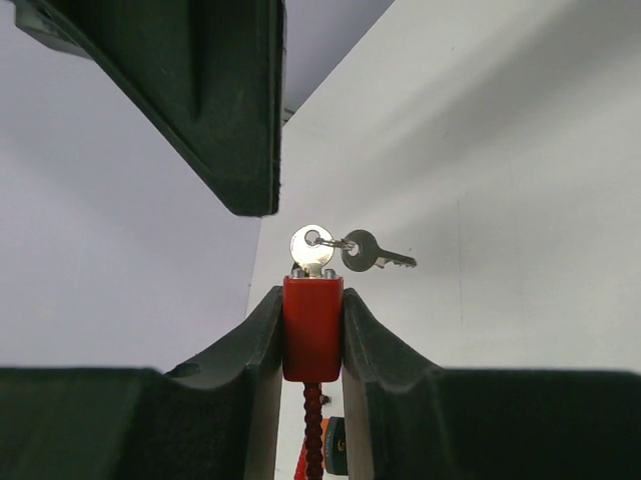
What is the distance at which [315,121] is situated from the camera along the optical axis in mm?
635

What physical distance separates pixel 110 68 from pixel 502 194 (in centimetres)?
25.4

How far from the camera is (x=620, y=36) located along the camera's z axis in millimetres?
236

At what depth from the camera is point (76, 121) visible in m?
0.61

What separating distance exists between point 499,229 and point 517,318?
0.07m

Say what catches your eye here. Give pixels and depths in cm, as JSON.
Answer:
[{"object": "red lock", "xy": [312, 330], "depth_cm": 11.2}, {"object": "key", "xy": [311, 248], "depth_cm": 12.4}]

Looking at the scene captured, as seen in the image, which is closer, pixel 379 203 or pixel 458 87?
pixel 458 87

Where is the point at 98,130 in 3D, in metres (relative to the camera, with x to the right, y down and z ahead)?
(-0.360, -0.185, 0.621)

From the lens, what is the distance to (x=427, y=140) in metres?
0.37

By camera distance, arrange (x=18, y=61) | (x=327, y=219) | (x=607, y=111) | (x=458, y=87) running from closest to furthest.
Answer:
1. (x=607, y=111)
2. (x=458, y=87)
3. (x=327, y=219)
4. (x=18, y=61)

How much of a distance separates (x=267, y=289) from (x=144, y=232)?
0.712 ft

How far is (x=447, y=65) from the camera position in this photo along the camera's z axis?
1.228 ft

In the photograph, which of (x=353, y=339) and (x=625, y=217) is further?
(x=625, y=217)

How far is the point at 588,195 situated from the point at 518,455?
0.807 feet

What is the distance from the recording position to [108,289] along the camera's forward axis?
57.1 cm

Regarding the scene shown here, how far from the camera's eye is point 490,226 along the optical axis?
0.922 ft

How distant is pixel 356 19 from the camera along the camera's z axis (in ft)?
1.96

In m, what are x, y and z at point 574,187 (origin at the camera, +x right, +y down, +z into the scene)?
(0.153, -0.035, 0.234)
